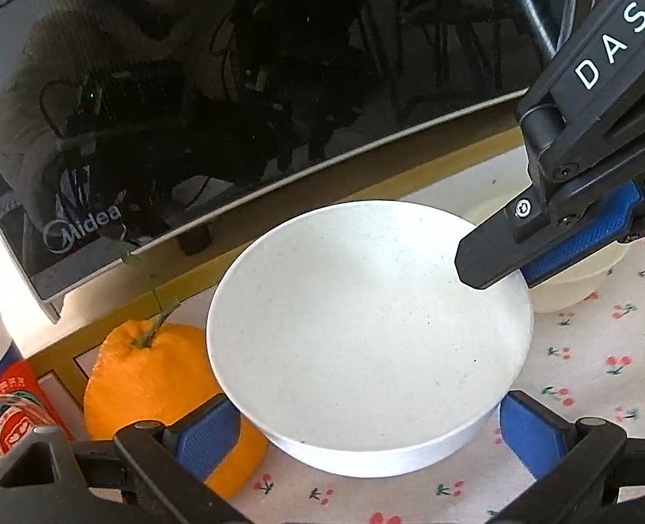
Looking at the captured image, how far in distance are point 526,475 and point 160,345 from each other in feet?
0.57

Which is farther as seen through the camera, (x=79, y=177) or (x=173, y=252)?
(x=173, y=252)

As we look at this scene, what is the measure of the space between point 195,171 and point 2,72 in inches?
4.26

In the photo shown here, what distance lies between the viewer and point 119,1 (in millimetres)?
171

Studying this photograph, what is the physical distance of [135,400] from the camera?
0.19m

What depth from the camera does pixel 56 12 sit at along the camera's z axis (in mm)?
160

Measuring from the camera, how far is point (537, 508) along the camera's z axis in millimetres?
60

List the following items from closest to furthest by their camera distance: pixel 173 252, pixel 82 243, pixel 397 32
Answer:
1. pixel 82 243
2. pixel 397 32
3. pixel 173 252

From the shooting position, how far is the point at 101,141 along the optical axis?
190 millimetres

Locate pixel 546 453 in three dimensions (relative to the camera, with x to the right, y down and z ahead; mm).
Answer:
(54, 47, 97)

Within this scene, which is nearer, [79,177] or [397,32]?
[79,177]

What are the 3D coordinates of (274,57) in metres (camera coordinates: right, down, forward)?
(-0.025, -0.099, 0.210)

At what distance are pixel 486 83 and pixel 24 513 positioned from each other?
0.29 meters

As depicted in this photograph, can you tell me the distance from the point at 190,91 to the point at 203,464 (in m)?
0.16

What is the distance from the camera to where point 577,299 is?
0.26m

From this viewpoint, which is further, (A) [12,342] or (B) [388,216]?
(A) [12,342]

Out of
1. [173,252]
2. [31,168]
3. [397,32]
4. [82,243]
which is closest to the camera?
[31,168]

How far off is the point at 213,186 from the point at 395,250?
9.4 cm

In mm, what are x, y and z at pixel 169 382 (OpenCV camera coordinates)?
(-68, 52, 192)

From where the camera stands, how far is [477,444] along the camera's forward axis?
20.3 cm

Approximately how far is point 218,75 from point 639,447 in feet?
0.70

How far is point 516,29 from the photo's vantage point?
25.2 cm

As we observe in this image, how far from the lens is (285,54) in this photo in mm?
212
